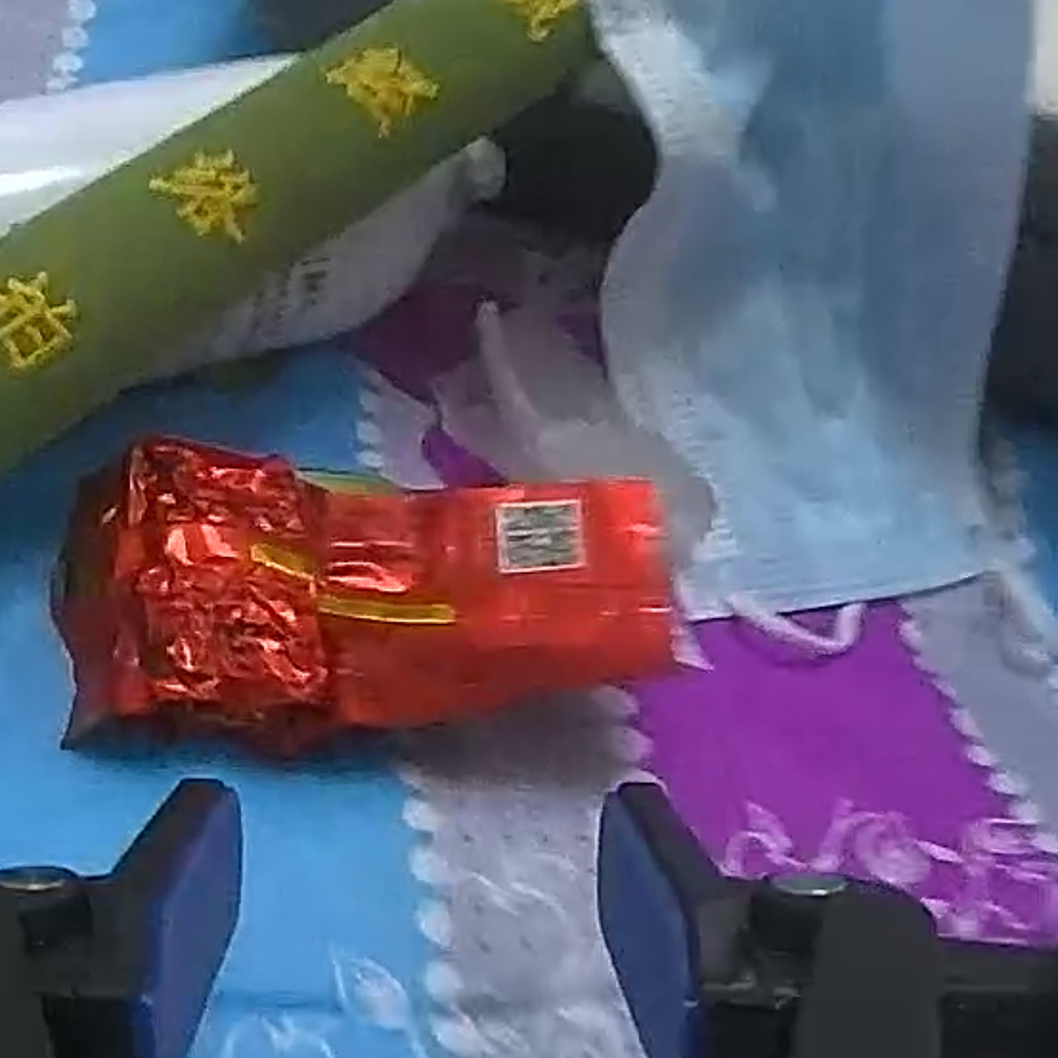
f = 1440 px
Input: To retreat from the red foil packet seen at (x=238, y=597), should a gripper at the image's centre head right or left in the picture?
Output: Right
Input: After a vertical flip of this frame, where would the red foil packet seen at (x=238, y=597) appear: left or right?
Output: Left
